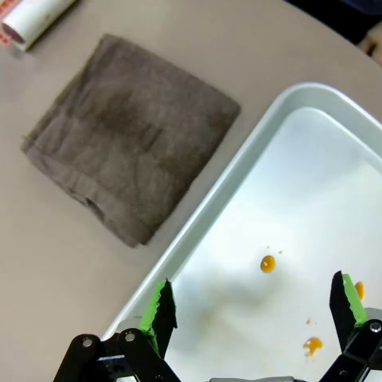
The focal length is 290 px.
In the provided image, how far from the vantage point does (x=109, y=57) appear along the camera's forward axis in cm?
26.3

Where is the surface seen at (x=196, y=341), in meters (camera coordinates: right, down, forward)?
(0.004, 0.128, 0.226)

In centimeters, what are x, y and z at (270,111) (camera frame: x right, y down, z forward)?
(6.8, -6.8, 23.7)

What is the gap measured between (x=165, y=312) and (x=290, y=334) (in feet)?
0.528

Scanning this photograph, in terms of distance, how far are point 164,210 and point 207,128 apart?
0.266 ft

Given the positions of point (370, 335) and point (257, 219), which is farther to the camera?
point (257, 219)

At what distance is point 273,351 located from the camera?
22.2cm

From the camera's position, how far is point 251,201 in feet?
0.810

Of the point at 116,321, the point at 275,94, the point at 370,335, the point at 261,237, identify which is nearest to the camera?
the point at 370,335

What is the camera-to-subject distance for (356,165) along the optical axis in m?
0.251

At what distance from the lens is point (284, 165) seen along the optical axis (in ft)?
0.827

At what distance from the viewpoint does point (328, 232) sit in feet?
0.787

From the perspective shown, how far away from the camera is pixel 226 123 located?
25.6 centimetres

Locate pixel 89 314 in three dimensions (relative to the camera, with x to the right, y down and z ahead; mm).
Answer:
(-91, 110, 233)

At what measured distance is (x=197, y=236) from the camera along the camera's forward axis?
0.777 ft

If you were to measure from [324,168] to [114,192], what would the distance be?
191mm

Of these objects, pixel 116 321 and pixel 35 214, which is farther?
pixel 35 214

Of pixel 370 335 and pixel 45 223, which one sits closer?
pixel 370 335

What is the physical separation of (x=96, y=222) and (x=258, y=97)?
0.191m

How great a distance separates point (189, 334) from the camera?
0.228 m

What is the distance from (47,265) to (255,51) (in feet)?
0.975

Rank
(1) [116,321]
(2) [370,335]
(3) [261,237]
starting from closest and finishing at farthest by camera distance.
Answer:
1. (2) [370,335]
2. (1) [116,321]
3. (3) [261,237]

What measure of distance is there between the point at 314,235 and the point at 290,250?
0.084 feet
